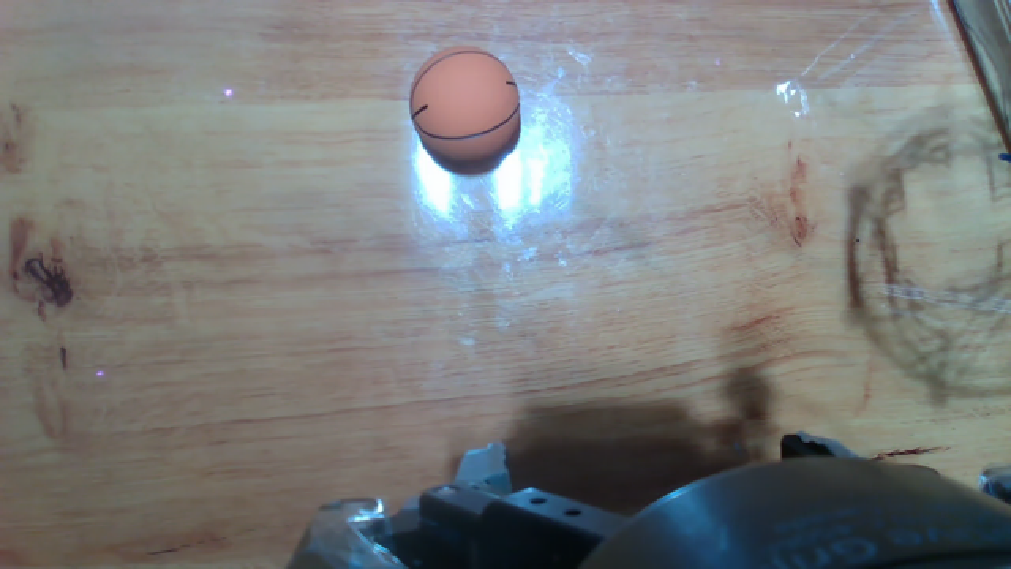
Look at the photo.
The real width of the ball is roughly 5.7 centimetres.
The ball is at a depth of 36.7 centimetres.
